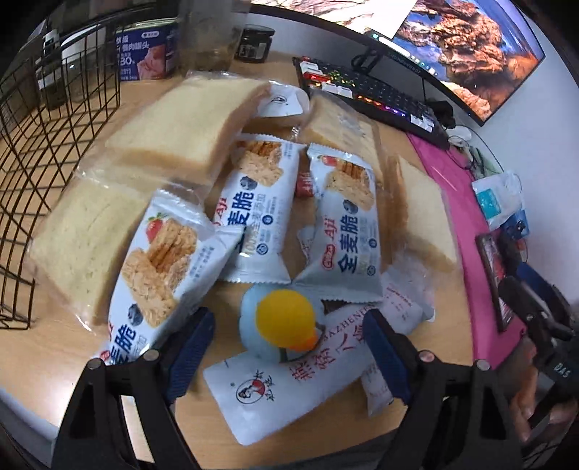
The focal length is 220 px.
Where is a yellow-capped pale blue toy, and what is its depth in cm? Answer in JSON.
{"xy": [282, 324], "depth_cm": 9.6}
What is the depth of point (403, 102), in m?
0.293
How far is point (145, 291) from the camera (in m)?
0.084
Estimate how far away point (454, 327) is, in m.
0.170
